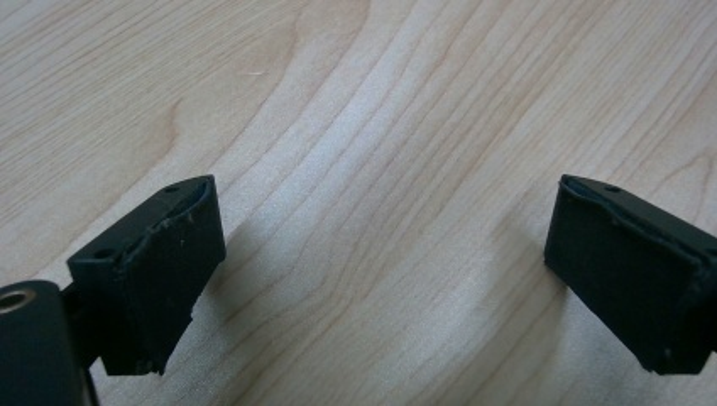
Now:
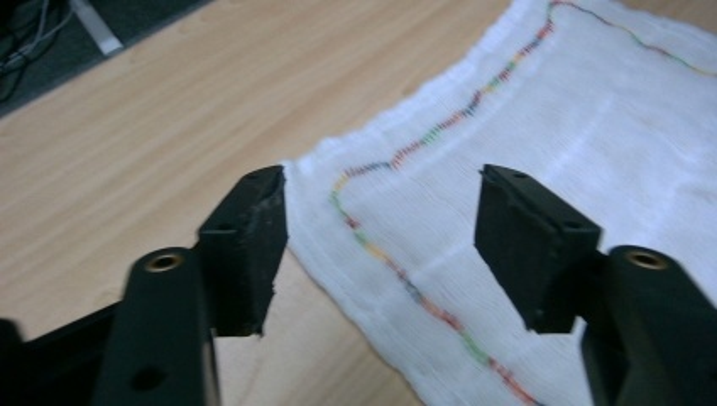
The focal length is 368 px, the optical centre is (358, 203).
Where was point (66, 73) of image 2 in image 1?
out of view
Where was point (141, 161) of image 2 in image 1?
out of view
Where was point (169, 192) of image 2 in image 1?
out of view
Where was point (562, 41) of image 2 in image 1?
out of view
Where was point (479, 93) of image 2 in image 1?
out of view
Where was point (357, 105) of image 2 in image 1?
out of view
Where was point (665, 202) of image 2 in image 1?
out of view
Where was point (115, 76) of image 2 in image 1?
out of view
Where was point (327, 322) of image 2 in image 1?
out of view
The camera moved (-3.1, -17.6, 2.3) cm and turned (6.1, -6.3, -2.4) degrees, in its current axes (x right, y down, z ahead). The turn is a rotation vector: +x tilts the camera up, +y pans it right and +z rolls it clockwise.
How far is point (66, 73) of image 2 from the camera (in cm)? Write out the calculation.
Match in image 1: out of view, so can't triangulate
Depth by eye ≈ 128.6 cm
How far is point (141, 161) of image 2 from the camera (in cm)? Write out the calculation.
Match in image 1: out of view, so can't triangulate
Depth by eye ≈ 21.5 cm
